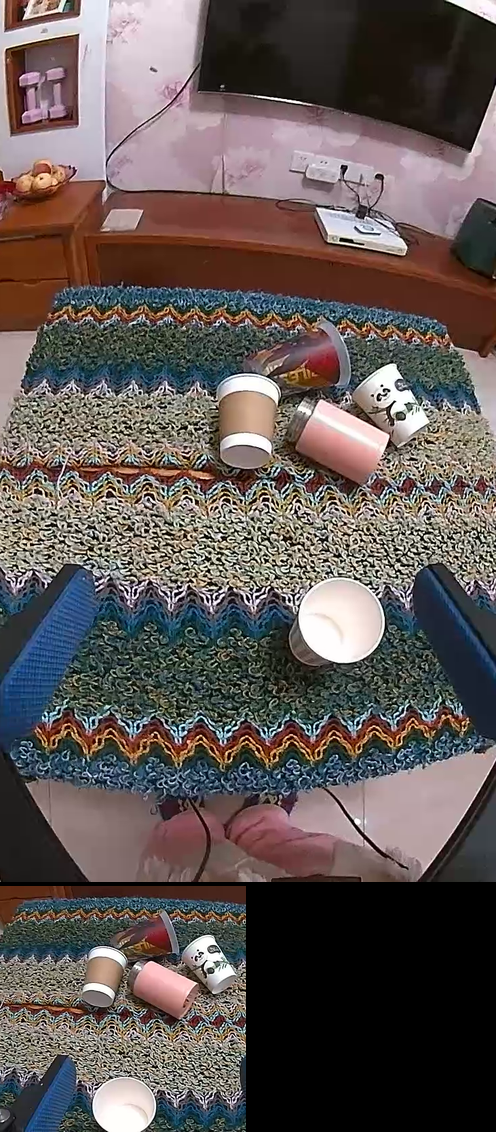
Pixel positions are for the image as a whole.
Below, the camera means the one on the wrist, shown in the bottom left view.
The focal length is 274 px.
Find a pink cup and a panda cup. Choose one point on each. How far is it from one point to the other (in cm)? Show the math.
Pink cup: at (165, 988), depth ≈ 41.6 cm
Panda cup: at (209, 963), depth ≈ 44.8 cm
Offset in the image plane ≈ 8.4 cm
Depth offset = 44.8 − 41.6 = 3.2 cm
Straight-line distance = √(offset in the image plane² + depth offset²) = √(8.4² + 3.2²) = 9.0 cm
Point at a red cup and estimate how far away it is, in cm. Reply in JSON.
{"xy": [151, 937], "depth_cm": 47.6}
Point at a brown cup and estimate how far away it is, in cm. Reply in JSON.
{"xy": [103, 975], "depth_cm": 42.4}
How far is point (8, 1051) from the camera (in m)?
0.402
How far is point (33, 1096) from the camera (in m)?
0.083
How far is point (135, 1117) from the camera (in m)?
0.284
